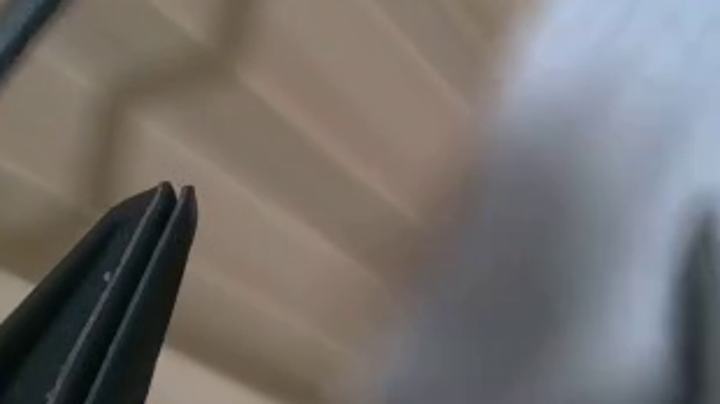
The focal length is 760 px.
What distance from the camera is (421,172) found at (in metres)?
0.597

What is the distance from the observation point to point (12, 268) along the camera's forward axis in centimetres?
47.0

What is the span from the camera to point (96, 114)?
45.8cm

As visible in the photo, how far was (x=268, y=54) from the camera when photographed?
500 mm
